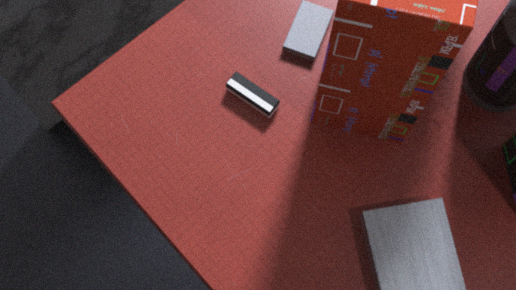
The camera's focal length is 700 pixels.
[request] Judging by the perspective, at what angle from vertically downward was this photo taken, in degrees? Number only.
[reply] 20
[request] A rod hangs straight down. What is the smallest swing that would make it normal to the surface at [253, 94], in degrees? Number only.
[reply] 0
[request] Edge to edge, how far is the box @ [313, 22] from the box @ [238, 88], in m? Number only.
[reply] 0.052
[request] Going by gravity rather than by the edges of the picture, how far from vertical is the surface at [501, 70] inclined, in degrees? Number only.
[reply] 0
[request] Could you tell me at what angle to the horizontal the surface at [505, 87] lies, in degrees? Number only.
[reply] 90
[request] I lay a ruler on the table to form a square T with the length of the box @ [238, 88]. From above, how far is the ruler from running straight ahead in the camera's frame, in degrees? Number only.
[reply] 36
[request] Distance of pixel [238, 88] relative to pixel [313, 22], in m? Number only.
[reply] 0.108
